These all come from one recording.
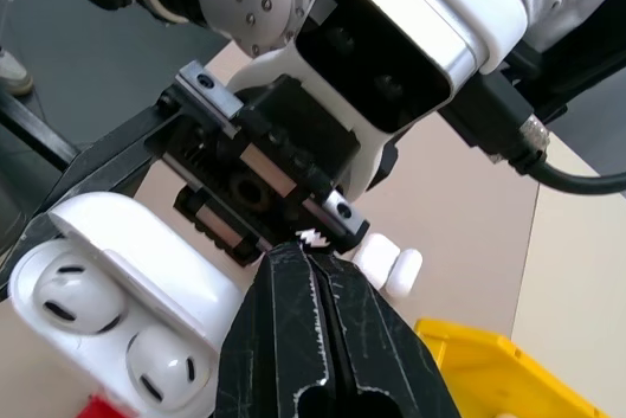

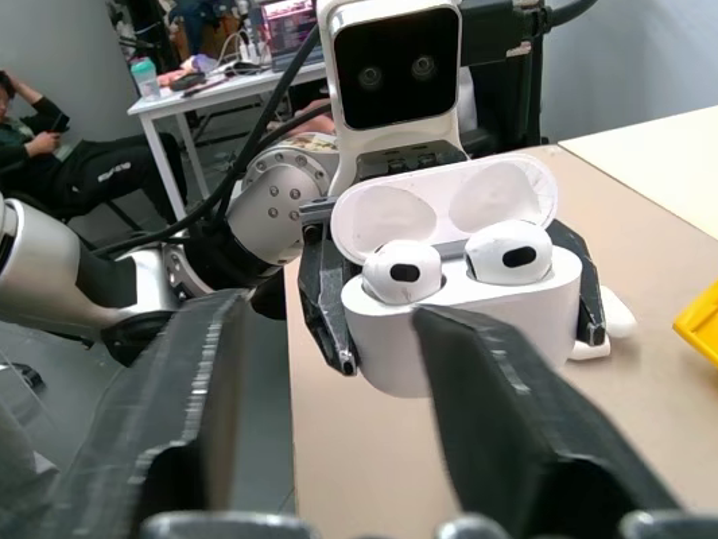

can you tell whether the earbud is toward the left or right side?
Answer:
Right.
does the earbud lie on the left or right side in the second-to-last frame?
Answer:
Left.
